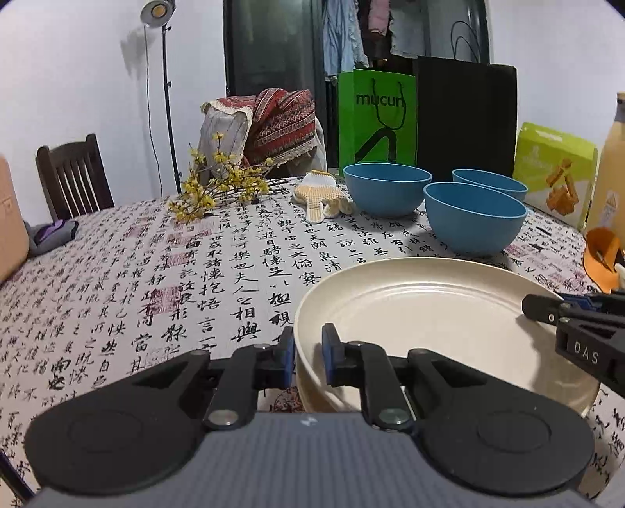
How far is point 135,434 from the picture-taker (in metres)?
0.044

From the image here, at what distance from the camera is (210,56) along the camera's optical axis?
1.509 meters

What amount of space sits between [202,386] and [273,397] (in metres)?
0.127

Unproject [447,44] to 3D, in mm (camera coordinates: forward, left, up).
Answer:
(1902, -1252, 1966)

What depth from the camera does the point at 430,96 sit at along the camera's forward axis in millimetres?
590

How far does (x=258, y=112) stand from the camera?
1016 mm

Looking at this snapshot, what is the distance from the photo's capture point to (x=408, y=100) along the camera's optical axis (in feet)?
1.978

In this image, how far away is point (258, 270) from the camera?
342 mm

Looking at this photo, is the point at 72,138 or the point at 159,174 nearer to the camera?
the point at 72,138

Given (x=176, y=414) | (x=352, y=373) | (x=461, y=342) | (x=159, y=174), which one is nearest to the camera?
(x=176, y=414)

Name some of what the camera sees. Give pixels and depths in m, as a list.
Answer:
- large cream plate (430, 324): 0.198 m
- calligraphy-print tablecloth (156, 281): 0.326 m
- knit glove (320, 199): 0.521 m

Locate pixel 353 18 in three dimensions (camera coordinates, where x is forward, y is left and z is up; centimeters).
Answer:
(203.1, -41.0, 228.4)

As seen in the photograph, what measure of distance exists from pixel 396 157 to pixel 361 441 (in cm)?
72.0

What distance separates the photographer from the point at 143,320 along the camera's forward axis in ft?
0.860

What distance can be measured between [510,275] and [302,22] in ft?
7.536

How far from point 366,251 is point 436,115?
0.480m

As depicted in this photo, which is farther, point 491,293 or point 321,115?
point 321,115

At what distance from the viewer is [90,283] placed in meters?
0.325
